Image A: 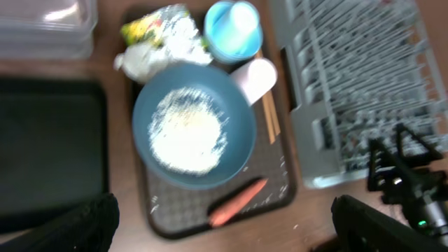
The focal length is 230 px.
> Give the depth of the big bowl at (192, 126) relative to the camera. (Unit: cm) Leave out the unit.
40
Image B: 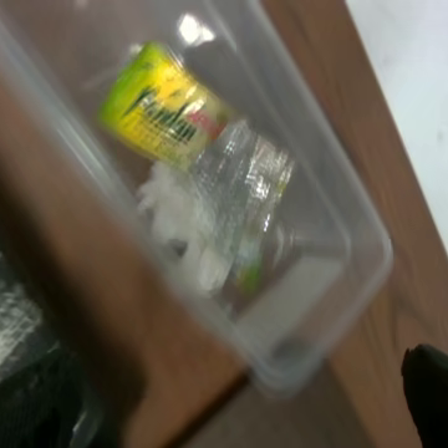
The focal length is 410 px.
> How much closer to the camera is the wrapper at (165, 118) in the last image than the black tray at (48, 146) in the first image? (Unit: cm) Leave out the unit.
6
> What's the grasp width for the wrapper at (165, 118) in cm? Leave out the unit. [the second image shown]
7
